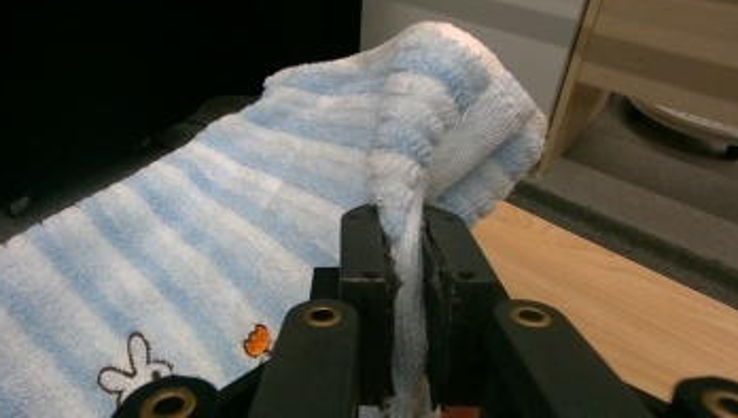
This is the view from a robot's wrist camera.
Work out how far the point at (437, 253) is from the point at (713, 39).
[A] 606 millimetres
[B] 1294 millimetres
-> B
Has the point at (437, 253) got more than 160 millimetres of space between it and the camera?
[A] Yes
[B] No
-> B
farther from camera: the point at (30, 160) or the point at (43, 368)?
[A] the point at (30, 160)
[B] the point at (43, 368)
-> A
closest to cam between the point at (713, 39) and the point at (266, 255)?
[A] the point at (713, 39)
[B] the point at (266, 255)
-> B
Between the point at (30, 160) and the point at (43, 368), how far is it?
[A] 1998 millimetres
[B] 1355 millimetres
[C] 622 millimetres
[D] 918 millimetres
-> B
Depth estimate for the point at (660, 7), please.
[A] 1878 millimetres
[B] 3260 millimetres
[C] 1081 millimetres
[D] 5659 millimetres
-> C
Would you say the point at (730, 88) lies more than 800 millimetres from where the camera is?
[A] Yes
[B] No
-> A
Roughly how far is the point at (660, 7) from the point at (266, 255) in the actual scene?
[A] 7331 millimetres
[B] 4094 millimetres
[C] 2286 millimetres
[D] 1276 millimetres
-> D
